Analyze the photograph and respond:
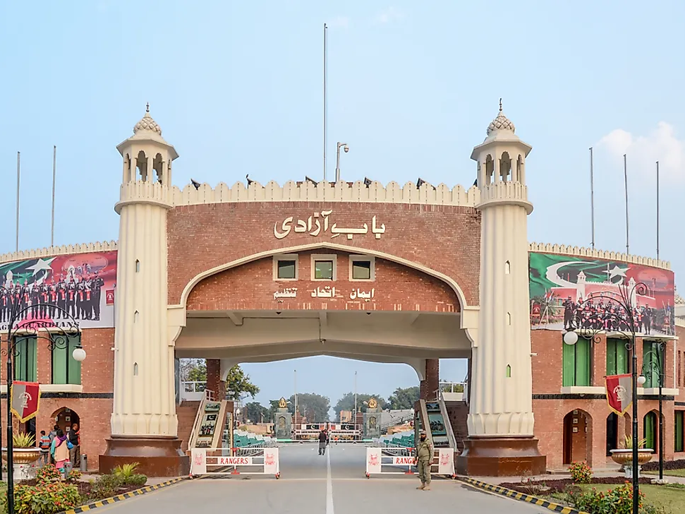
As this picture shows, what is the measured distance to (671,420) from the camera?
108ft

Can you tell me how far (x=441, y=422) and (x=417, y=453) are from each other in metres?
6.57

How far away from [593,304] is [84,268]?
1609 cm

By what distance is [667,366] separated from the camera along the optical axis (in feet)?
106

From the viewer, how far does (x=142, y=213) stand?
27.5 meters

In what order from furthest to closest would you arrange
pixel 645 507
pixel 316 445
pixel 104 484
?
pixel 316 445 > pixel 104 484 > pixel 645 507

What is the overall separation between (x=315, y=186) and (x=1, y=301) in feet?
38.2

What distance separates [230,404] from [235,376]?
3627 centimetres

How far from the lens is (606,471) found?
91.6ft

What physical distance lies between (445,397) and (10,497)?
25032 millimetres

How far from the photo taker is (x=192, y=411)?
102ft

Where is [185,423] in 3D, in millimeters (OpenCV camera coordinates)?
(-5174, 5487, 30651)

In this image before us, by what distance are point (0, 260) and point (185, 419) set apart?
8.32 m

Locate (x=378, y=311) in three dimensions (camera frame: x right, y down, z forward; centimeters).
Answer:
(106, 160, 2765)

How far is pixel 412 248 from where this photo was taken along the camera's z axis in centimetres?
2748

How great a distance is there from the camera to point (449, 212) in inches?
1099

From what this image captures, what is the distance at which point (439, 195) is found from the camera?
1102 inches

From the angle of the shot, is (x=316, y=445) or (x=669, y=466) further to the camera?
(x=316, y=445)

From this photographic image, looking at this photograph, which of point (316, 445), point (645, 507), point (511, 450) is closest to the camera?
point (645, 507)

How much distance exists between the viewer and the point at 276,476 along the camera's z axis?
2599 centimetres

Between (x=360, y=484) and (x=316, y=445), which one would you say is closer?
(x=360, y=484)

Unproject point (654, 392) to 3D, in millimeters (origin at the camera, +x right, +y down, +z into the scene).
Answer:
(10305, 4466, 31070)

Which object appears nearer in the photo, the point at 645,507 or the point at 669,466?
the point at 645,507
